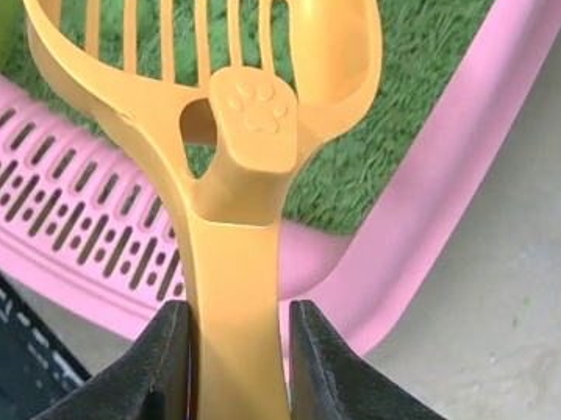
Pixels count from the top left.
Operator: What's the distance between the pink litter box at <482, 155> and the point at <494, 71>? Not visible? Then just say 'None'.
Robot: 0.050 m
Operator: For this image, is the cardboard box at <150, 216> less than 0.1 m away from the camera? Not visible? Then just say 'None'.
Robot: None
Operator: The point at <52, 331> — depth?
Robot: 0.393 m
